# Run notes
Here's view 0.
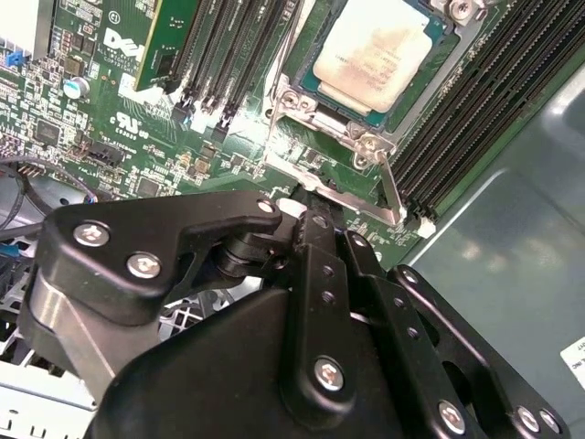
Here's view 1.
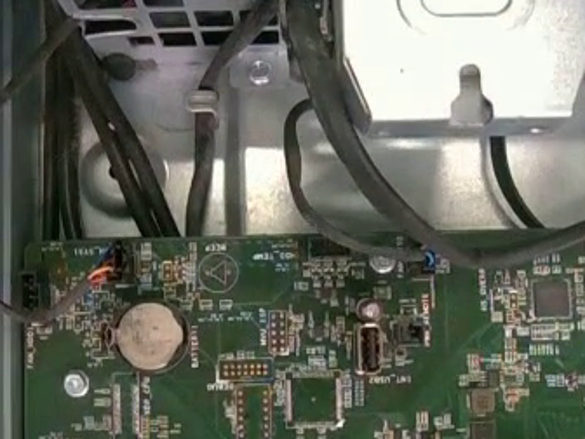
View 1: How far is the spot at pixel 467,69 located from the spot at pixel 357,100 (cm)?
2.2 cm

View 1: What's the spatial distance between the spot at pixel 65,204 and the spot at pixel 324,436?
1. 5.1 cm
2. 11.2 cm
2

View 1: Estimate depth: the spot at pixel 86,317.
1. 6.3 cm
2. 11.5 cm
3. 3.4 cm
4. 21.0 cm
4

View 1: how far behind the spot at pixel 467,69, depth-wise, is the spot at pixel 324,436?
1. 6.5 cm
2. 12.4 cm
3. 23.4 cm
1

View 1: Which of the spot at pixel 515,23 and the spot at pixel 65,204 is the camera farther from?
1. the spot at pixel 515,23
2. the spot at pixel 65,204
2

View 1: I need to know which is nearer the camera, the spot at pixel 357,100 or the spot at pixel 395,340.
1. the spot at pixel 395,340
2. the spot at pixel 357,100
2

